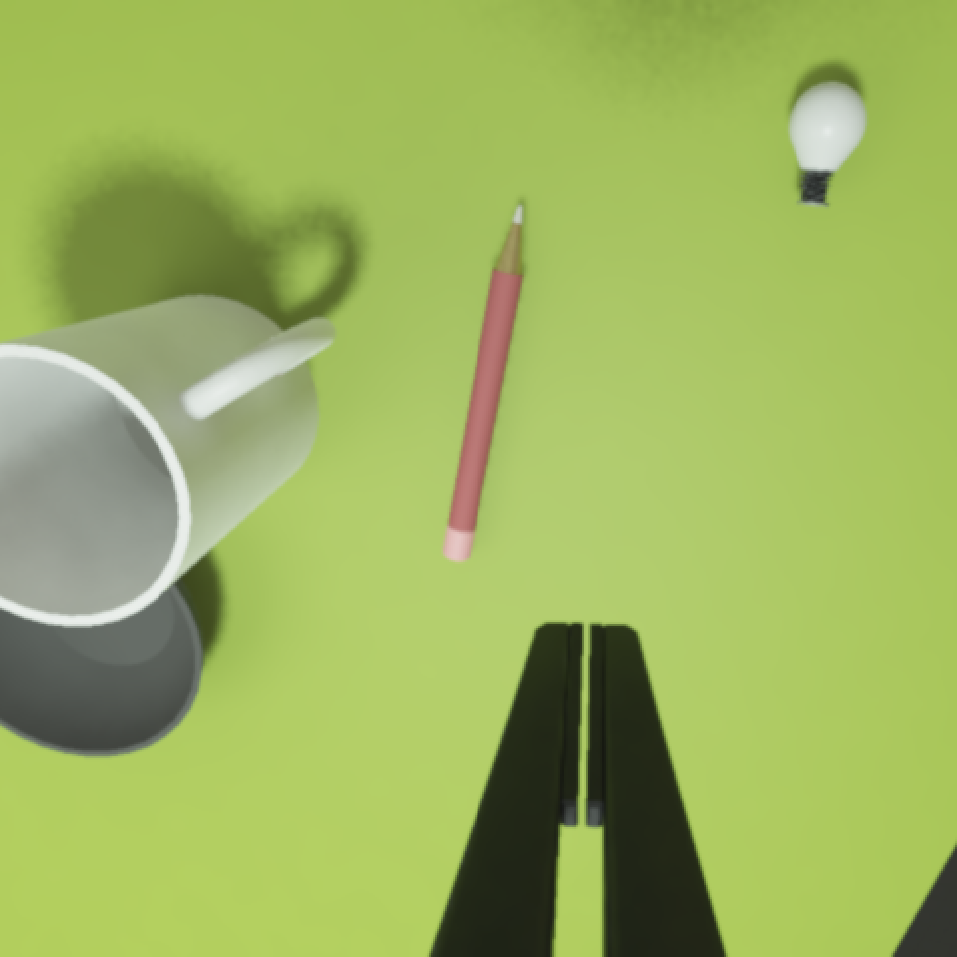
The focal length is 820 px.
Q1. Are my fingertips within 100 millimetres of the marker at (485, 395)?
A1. No.

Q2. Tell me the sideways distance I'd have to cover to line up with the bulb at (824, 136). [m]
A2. 0.075 metres to the right.

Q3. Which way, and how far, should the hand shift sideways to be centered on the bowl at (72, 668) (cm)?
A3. 23.8 centimetres to the left.

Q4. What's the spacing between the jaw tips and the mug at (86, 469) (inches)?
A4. About 10.5 inches.

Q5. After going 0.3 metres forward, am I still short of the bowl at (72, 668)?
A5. No.

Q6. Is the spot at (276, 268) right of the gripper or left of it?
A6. Left.

